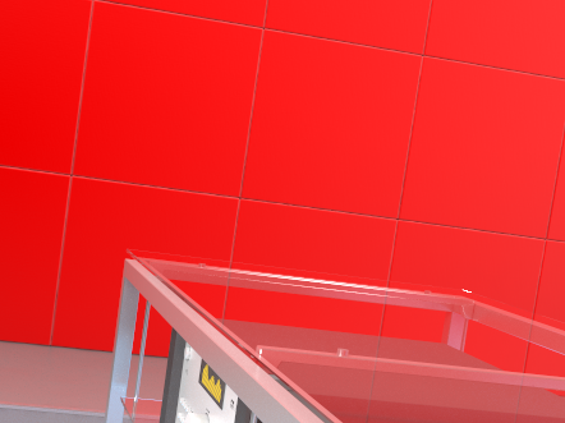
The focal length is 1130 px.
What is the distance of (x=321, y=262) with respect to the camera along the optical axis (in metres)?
3.45

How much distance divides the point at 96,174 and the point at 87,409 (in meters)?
0.94

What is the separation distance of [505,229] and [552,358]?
8.23 feet

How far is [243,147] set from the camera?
336cm

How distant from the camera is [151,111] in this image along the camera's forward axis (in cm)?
329

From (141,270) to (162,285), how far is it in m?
0.16

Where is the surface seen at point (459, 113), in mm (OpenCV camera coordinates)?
(540, -299, 3522)

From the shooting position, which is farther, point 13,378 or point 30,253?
point 30,253

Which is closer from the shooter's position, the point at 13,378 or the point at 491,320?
the point at 491,320

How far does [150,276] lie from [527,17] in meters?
2.36

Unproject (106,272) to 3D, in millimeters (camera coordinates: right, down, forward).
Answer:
(-513, 179, 3285)

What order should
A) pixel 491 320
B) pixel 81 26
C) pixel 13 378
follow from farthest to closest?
pixel 81 26 > pixel 13 378 > pixel 491 320

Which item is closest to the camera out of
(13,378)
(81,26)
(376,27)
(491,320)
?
(491,320)

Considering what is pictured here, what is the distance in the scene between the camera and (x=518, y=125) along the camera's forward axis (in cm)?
357

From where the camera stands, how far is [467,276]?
11.7ft

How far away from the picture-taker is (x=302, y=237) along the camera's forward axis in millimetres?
3425

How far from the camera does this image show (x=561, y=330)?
141 cm

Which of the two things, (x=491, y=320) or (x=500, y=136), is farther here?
(x=500, y=136)

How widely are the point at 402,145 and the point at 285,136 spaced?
1.20ft

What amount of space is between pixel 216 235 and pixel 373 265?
50 cm

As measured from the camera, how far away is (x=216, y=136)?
11.0ft

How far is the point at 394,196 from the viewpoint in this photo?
11.4 feet

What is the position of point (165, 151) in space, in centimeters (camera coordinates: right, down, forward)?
(-34, -17, 331)
